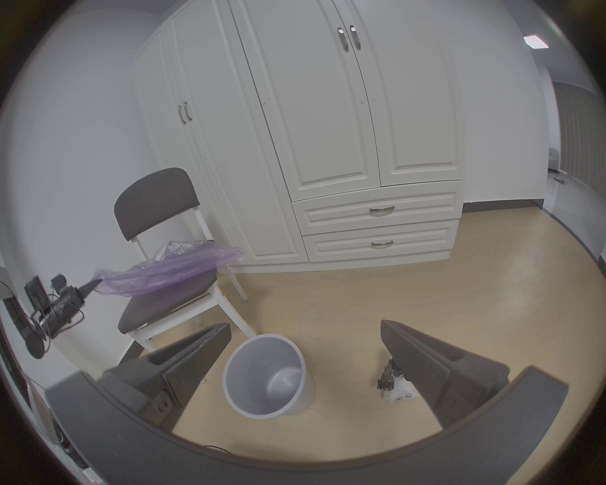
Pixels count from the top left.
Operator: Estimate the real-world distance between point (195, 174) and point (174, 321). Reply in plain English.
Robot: In the real scene, point (195, 174) and point (174, 321) are separated by 74.5 cm, point to point.
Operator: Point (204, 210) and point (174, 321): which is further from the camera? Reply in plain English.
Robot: Of point (204, 210) and point (174, 321), the one farther from the camera is point (204, 210).
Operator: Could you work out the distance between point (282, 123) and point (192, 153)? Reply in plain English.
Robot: A string stretched from point (282, 123) to point (192, 153) would measure 51.4 cm.
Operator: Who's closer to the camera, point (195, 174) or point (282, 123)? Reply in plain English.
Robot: Comparing point (195, 174) with point (282, 123), the nearer to the camera is point (282, 123).
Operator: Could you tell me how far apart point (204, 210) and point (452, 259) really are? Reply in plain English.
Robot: The actual distance between point (204, 210) and point (452, 259) is close to 147.1 cm.
